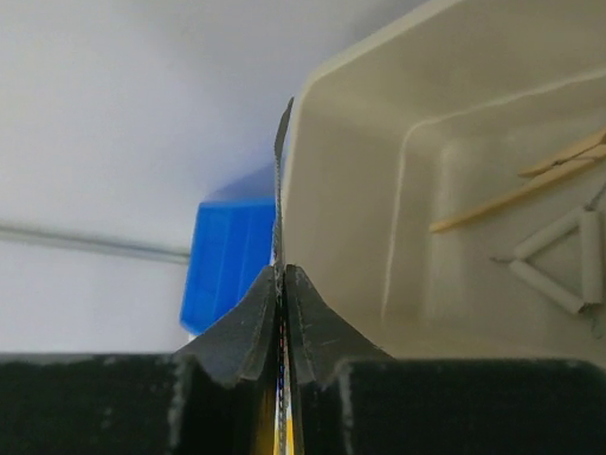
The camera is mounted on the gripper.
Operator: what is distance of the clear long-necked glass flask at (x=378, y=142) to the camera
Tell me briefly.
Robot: I can't tell, because I don't see any clear long-necked glass flask.
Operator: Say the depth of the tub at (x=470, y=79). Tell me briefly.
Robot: Relative to the camera, the tub at (x=470, y=79) sits at a depth of 308 mm.
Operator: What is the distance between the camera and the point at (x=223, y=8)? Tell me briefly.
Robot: The point at (x=223, y=8) appears at a camera distance of 369 mm.
